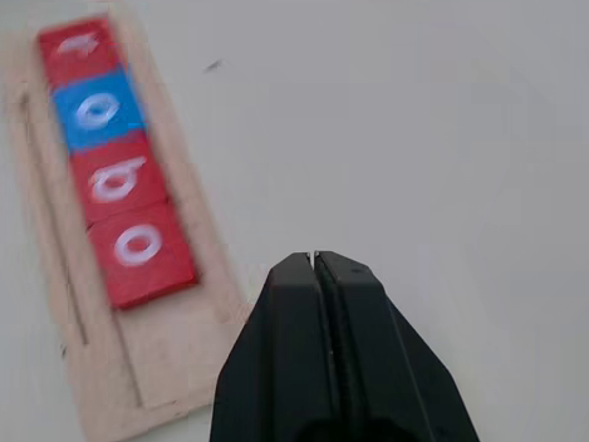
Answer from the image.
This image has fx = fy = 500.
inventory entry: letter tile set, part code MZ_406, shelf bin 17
> Along the viewing direction, how far away is the tray seen at (137, 388)? Give it in inches. Tell me briefly.
Around 6.5 in.
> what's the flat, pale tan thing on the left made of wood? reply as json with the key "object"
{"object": "wooden tray"}
> Let me know the depth of the point at (232, 366). Give it in inches. Tell me briefly.
2.7 in or so.
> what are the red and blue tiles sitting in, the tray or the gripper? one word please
tray
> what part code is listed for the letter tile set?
MZ_406
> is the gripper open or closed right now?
it looks closed
